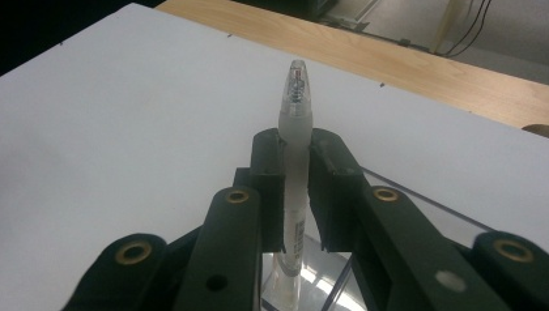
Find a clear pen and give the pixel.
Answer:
(296, 123)

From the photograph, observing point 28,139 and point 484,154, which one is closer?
point 484,154

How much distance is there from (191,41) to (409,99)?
0.270m

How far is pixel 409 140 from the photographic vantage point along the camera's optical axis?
0.802 ft

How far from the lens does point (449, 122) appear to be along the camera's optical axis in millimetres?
253

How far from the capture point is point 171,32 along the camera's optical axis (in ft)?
1.248

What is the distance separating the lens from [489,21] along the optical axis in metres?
1.488

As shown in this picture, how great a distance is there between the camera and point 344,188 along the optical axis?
0.254 ft

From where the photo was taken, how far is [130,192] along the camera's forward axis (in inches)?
9.21

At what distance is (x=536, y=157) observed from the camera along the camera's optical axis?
0.225m

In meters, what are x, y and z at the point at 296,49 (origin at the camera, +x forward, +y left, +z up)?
(0.366, -0.028, 0.138)

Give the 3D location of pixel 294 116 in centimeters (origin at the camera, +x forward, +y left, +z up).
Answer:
(9.6, -0.7, 1.3)

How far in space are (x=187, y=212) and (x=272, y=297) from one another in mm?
91

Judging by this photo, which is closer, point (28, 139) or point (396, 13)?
point (28, 139)

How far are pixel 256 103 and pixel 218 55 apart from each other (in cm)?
10.0

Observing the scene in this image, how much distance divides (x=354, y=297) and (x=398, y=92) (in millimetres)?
196

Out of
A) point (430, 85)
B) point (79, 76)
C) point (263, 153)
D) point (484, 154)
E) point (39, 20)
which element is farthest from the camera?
point (39, 20)

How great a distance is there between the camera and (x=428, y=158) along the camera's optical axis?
233 millimetres
